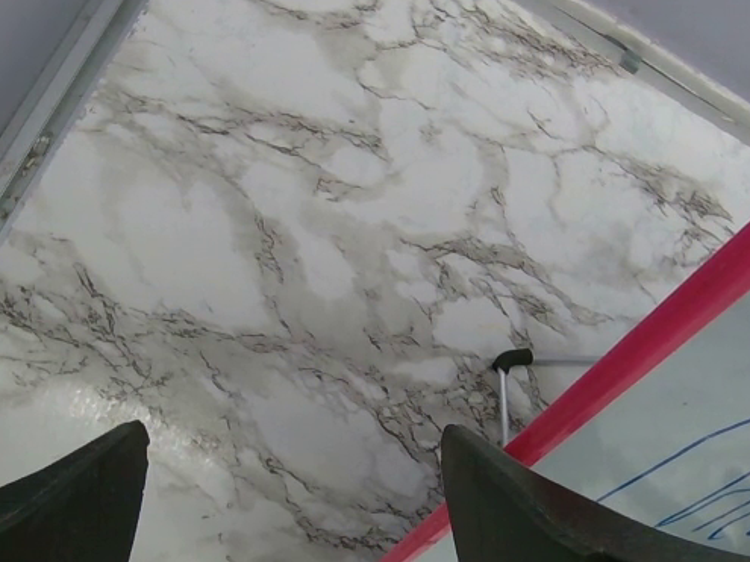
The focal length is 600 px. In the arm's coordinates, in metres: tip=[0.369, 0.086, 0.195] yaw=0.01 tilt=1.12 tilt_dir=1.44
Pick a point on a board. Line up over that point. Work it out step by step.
Board: at (676, 432)
Spot straight below the gripper: (214, 472)
Offset right in the image ≈ 0.080 m
Offset up in the image ≈ -0.001 m
Image right, in the arm's axes = (cos(yaw), sin(yaw)) = (cos(0.01), sin(0.01)) = (1.000, 0.010)
Image up, in the arm's axes = (-sin(yaw), cos(yaw)) = (-0.010, 1.000)
Move = offset right × image right + offset up × image up = 0.080 × (1.000, 0.010) + (-0.001) × (-0.010, 1.000) = (0.080, 0.000) m
Target = tip + move = (0.369, 0.086) + (0.080, 0.000) = (0.449, 0.086) m
Length of the move = √(0.080² + 0.000²) = 0.080 m
Lined up before moving (within 0.02 m)? 0.080 ≥ 0.02, so no
